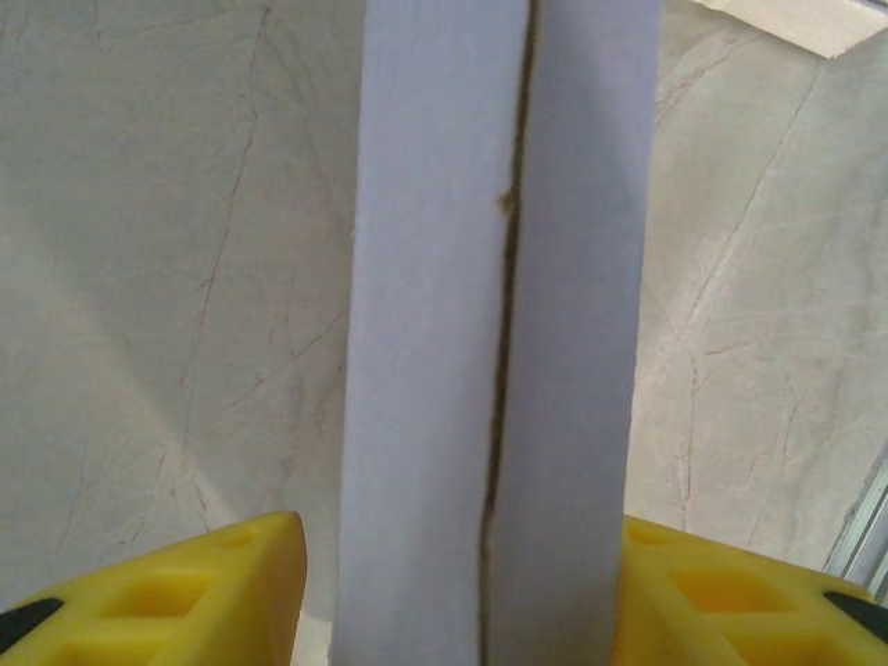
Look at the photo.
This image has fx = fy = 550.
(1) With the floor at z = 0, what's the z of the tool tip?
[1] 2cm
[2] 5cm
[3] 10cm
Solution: 3
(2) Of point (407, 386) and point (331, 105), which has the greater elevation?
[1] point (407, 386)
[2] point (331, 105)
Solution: 1
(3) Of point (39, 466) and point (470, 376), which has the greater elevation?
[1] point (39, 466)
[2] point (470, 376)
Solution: 2
